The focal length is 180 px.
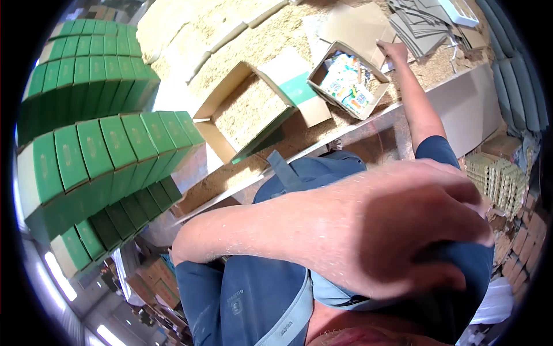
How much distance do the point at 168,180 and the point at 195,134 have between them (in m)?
0.34

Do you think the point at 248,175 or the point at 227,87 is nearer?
the point at 227,87

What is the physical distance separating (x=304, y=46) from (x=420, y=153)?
0.50 metres

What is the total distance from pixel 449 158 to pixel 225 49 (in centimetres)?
76.6

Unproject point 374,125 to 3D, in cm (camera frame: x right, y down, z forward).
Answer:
(66.1, -33.0, 114.0)

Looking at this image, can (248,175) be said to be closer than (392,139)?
Yes

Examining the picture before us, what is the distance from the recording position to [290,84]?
0.58m

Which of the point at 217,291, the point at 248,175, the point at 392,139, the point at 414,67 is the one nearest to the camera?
the point at 217,291

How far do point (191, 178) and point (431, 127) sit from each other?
0.93 meters

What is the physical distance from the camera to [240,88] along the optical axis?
52.6 cm

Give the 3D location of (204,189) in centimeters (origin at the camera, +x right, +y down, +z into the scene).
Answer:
(-47.5, 11.2, 97.7)

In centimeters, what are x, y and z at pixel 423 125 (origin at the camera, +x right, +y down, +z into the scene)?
(28.5, -9.3, 26.9)

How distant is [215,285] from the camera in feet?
0.64

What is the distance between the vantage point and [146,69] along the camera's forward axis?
0.57m

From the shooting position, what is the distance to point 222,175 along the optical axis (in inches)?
37.01

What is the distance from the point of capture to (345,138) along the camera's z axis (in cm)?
127.1

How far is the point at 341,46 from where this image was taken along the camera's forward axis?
0.44 m

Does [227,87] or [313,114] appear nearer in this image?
[227,87]

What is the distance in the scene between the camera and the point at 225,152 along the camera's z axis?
0.55m

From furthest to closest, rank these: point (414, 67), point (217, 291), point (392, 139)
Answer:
point (392, 139) > point (414, 67) > point (217, 291)

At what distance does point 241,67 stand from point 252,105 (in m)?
0.13

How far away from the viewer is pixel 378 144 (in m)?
1.22

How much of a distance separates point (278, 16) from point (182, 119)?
567 millimetres
